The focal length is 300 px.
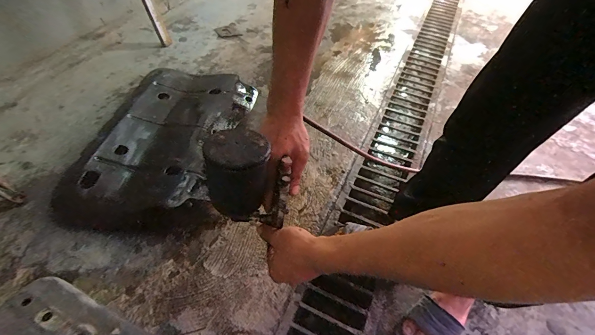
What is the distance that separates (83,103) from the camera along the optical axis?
1.179 meters

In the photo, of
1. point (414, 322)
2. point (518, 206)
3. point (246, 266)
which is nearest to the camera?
point (518, 206)

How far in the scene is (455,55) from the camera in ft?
4.998

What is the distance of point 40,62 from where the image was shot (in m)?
1.201

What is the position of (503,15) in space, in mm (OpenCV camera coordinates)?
(1171, -861, 1717)

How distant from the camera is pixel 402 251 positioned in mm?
270

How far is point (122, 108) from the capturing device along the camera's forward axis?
102.5cm

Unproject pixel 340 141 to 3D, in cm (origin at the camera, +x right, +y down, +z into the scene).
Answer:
(15.9, -9.6, 111.5)

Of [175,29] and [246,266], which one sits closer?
[246,266]

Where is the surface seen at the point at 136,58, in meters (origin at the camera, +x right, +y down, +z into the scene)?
(-0.761, -0.516, 1.419)

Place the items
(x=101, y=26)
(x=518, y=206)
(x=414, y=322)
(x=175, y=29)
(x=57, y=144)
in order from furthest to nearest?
(x=175, y=29)
(x=101, y=26)
(x=57, y=144)
(x=414, y=322)
(x=518, y=206)

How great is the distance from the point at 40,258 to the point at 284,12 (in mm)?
890

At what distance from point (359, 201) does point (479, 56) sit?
1093mm

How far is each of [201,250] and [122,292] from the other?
206 mm

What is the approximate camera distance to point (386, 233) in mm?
301

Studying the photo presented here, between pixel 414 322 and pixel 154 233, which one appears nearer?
pixel 414 322

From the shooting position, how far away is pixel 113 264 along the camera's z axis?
2.568 feet

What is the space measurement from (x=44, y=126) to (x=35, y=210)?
37.6cm

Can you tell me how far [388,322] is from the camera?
717 millimetres

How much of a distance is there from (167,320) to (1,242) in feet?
1.738

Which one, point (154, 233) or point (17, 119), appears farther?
point (17, 119)

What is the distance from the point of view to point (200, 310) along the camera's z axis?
28.24 inches

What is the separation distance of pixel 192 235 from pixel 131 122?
44.8 centimetres
